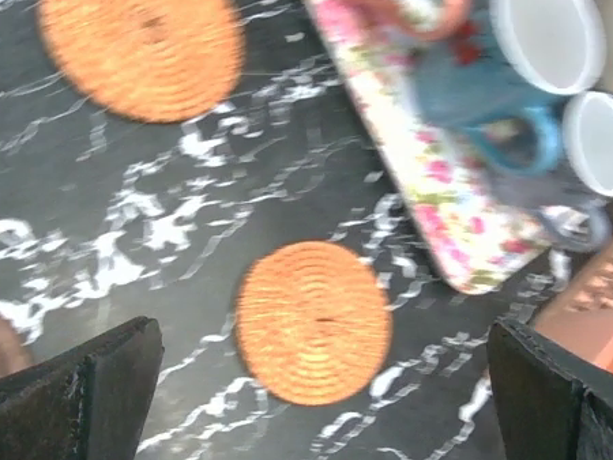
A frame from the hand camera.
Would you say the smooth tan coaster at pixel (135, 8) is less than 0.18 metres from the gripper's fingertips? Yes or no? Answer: No
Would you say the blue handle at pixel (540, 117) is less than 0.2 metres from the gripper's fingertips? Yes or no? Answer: No
